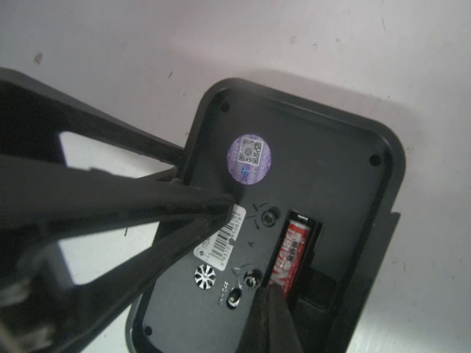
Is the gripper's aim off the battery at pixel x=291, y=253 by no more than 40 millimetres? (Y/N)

Y

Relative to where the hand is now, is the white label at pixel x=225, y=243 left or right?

Left

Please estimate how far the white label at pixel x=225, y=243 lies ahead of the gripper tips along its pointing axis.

23 millimetres

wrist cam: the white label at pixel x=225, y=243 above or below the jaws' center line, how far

Up: 8 millimetres

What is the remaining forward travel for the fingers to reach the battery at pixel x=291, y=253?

12 millimetres

